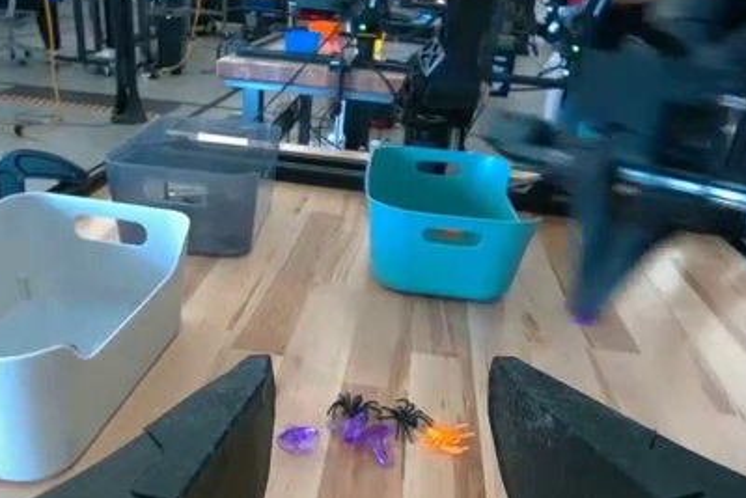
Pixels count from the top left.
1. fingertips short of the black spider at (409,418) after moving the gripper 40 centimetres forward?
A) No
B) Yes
A)
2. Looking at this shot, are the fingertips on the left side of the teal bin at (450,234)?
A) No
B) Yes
B)
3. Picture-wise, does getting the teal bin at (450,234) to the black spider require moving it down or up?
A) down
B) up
A)
